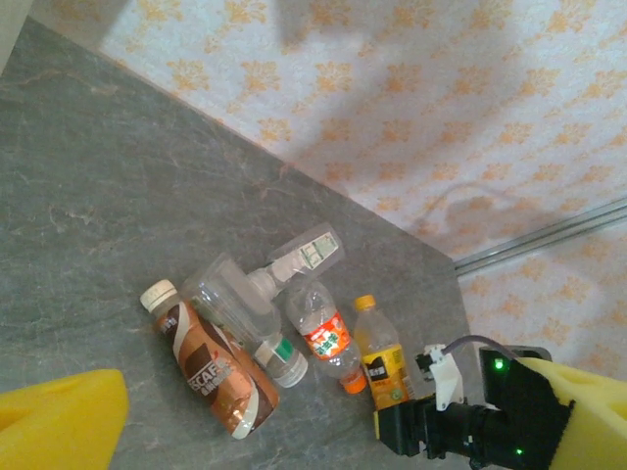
Q1. Which lies at the greater depth: the green label @ (240, 313) or the orange juice bottle @ (382, 357)?
A1. orange juice bottle

Q2. How much more distant from the viewpoint is the point at (364, 192) than the point at (604, 66), in mm? Leave out the unit.
A2. 219

Q3. distance from the green label @ (240, 313) to the orange juice bottle @ (382, 357), in mm? Leave out the unit.
A3. 228

Q4. From the camera's point of view, how much farther is the point at (280, 104) than the point at (142, 164), in mm? Leave out the unit.
A4. 102

Q5. What's the depth to the point at (361, 368), in mm? Leave out the unit.
A5. 543

Q6. What's the range from the camera to the point at (278, 211), in mm? Leave out the unit.
A6. 572

